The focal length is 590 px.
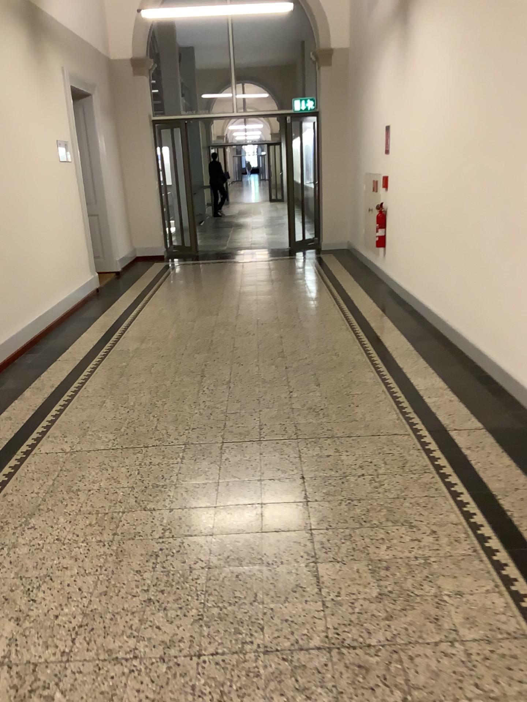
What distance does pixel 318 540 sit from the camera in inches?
90.0

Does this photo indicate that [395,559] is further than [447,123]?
No

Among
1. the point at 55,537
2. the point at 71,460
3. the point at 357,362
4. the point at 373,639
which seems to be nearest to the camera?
the point at 373,639

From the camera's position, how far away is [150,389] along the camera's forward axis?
3.93m

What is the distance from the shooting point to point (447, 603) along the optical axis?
1.93m

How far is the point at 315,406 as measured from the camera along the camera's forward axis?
356 centimetres

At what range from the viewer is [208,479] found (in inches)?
109

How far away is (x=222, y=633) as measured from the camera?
1.86 meters

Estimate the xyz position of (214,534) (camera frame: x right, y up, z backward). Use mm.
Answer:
(-203, -747, -2354)

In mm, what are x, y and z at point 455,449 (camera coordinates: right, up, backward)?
(951, -502, -2916)

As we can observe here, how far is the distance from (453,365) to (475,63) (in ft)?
6.67

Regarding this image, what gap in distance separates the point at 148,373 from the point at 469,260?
2.44m

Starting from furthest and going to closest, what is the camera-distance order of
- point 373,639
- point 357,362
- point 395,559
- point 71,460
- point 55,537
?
point 357,362
point 71,460
point 55,537
point 395,559
point 373,639

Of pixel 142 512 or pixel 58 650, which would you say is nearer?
pixel 58 650

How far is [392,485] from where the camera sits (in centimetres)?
264

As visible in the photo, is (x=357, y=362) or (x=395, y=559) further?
(x=357, y=362)

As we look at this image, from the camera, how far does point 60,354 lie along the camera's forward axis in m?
4.78

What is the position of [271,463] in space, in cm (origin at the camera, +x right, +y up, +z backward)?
(4, -56, -289)

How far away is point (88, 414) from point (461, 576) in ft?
7.79

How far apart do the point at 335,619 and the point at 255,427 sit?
4.91 feet

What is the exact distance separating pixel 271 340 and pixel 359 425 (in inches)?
68.1

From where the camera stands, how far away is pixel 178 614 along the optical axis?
6.37 ft

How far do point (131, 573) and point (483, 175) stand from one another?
323 centimetres
